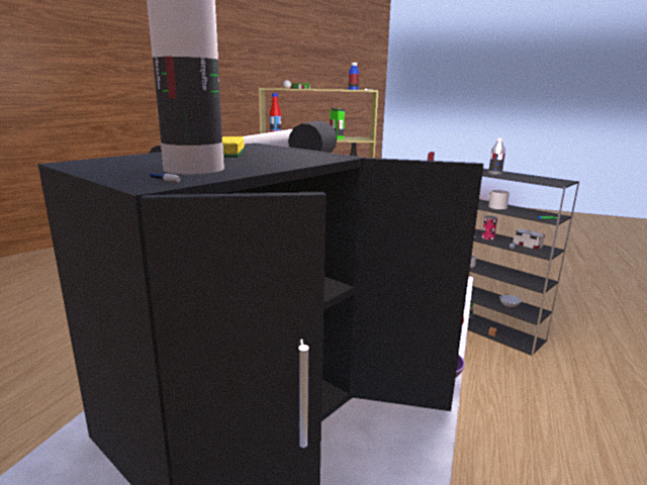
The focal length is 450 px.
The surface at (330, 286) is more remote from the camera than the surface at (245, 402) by 11.3 inches.
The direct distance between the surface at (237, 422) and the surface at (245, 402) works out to 1.4 inches.
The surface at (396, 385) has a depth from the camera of 37.5 inches.
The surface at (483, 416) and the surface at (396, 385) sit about 45.3 inches from each other.
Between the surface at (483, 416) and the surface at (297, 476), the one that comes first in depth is the surface at (297, 476).
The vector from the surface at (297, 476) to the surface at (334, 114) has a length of 80.5 inches.
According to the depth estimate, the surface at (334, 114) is 95.5 inches from the camera.
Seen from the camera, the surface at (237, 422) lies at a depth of 24.3 inches.
